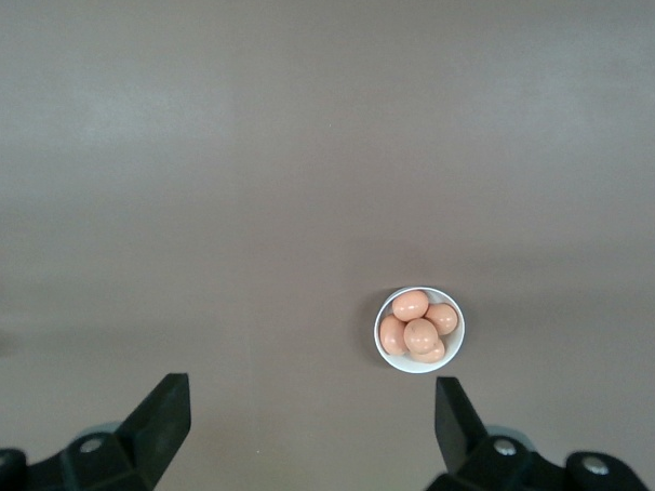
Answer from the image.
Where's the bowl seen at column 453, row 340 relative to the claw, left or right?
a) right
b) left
a) right
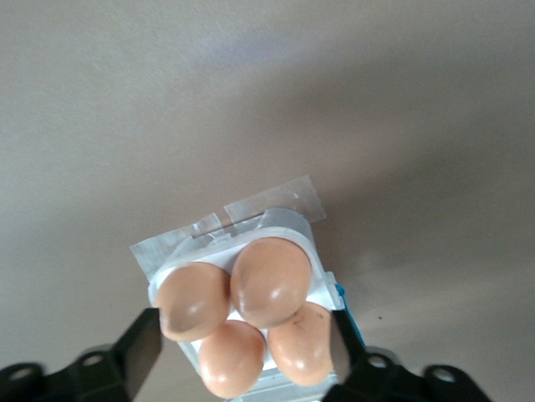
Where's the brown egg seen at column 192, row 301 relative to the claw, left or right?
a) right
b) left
b) left
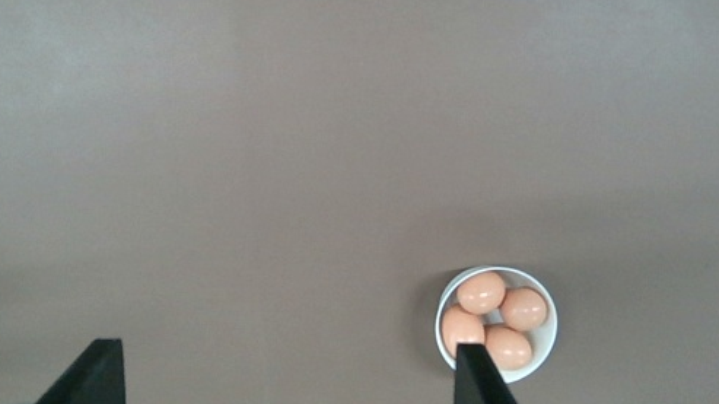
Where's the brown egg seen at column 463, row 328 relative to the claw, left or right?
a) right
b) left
a) right
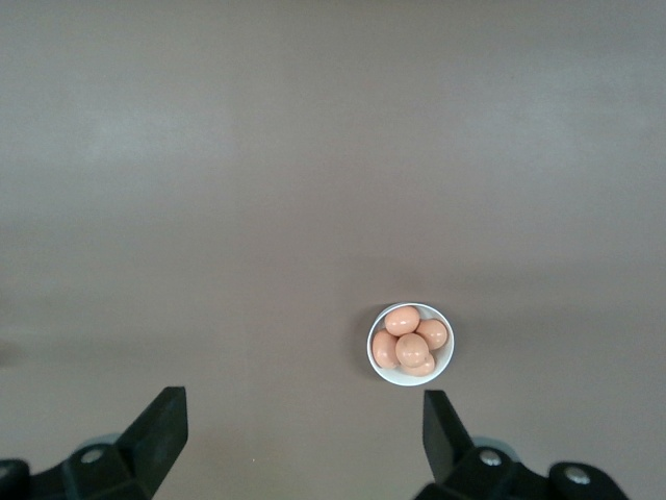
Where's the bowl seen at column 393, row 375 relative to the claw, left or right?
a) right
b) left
a) right
